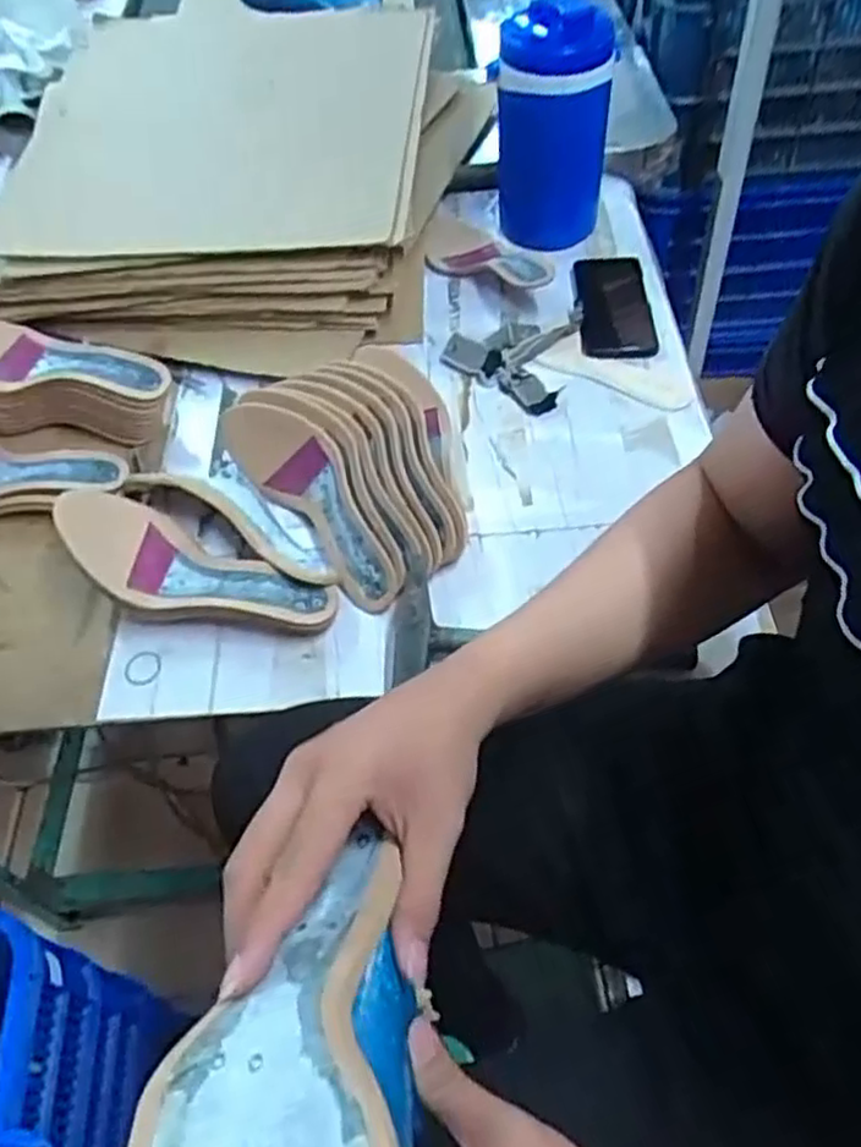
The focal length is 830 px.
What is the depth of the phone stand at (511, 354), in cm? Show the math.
Endpoints: (452, 334), (575, 333)
True span ≈ 13.1 cm
Apparent span = sqrt((575 - 452)^2 + (334 - 333)^2) = 123 px
Depth = focal length * true span / apparent span = 830 * 13.1 / 123 = 88.4 cm
